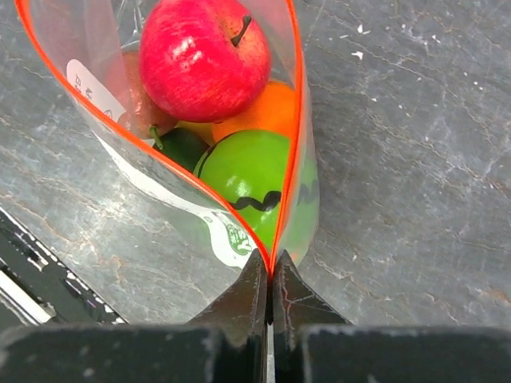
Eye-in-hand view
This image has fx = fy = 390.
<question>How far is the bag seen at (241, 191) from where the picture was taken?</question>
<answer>Looks like 20.1 centimeters.</answer>
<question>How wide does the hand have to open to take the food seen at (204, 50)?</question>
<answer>About 6.9 centimeters, judging by the image.</answer>
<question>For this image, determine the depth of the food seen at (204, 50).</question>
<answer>Somewhere near 19.4 centimeters.</answer>
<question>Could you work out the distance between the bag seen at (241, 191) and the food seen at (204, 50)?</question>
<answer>roughly 7.4 centimeters</answer>
